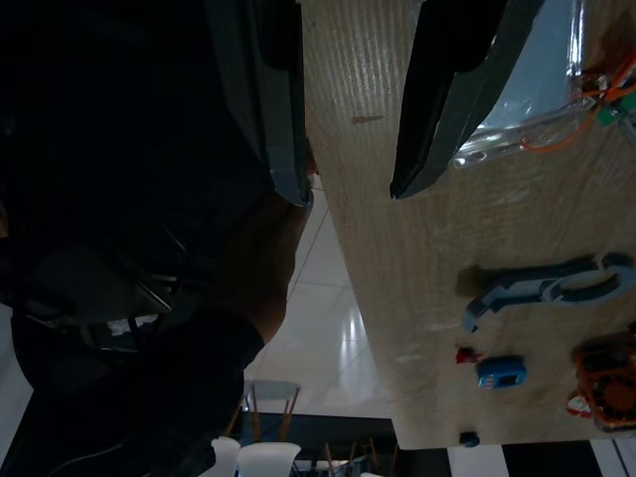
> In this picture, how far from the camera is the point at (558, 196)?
26.1 centimetres
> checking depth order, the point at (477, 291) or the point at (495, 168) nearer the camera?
The point at (495, 168)
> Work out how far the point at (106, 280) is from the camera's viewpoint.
86.6 centimetres
